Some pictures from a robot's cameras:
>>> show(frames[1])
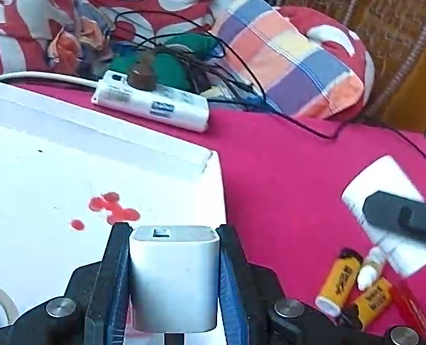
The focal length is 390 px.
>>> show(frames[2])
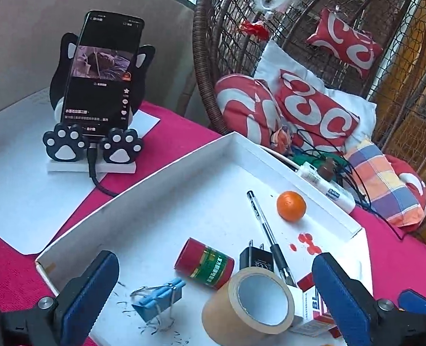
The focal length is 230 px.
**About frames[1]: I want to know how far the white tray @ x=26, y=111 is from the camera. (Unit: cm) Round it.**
It's 32 cm away.

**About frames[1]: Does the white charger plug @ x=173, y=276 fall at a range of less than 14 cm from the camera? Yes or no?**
yes

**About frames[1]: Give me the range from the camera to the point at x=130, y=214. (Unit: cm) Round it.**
Maybe 30 cm.

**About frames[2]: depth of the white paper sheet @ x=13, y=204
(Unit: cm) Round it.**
It's roughly 15 cm from the lens.

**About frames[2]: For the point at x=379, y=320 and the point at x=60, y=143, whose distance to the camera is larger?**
The point at x=60, y=143 is the more distant one.

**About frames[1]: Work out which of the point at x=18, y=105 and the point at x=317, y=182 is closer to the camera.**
Pretty sure it's the point at x=18, y=105.

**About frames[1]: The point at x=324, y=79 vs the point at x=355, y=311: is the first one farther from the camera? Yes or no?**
yes

